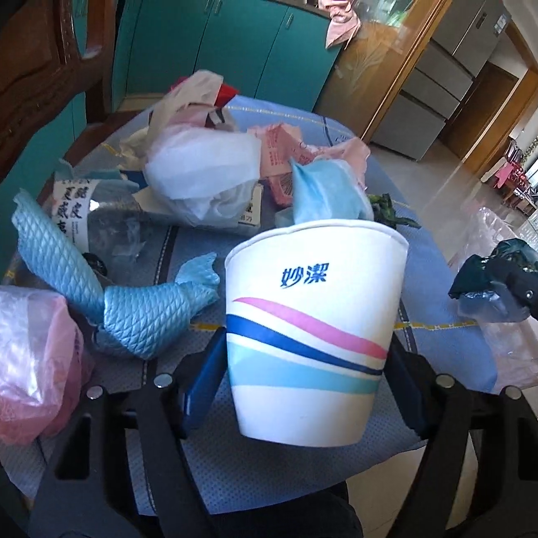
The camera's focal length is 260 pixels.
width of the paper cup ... 0.062 metres
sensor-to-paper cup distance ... 0.080 metres
